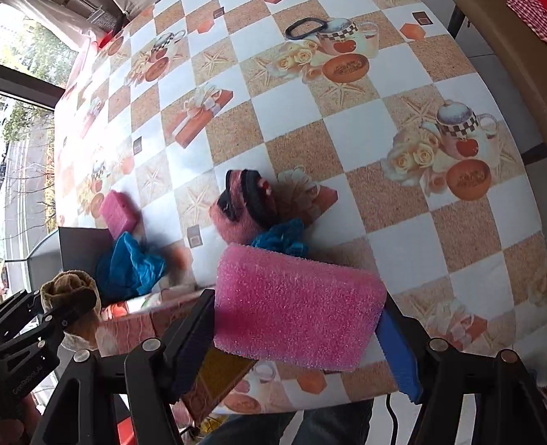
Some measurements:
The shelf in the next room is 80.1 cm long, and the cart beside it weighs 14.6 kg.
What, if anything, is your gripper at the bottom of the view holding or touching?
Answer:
It is holding a large pink, rounded object between its jaws.
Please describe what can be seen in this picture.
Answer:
A gripper holds a pink object over a table with a checkered pattern of cups, flowers and starfish, with an open box, crumpled blue items and other small things nearby, and another gripper at the left.
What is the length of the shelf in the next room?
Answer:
80.1 cm
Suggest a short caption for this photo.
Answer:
Robot gripper over a patterned tabletop
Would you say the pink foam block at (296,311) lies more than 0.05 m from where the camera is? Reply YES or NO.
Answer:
YES
